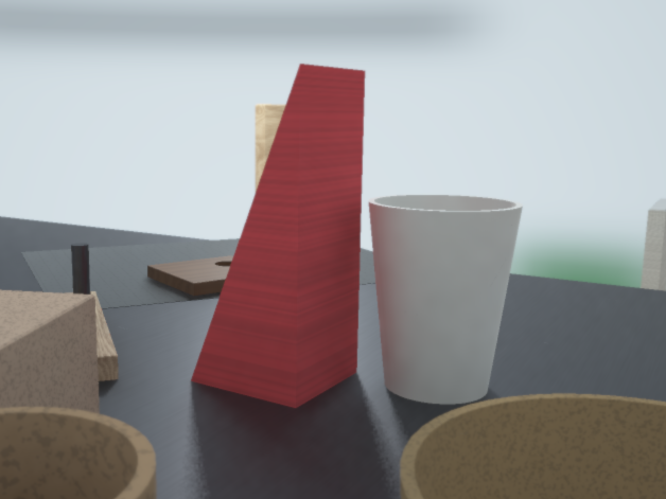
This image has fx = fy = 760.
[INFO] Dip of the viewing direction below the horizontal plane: 10 deg
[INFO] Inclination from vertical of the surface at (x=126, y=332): 90 deg
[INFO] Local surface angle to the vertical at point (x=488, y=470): 13 deg
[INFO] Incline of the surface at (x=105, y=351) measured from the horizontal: 1 deg
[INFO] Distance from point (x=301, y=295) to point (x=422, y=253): 6.1 centimetres
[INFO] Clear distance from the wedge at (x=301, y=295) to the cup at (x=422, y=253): 0.6 centimetres
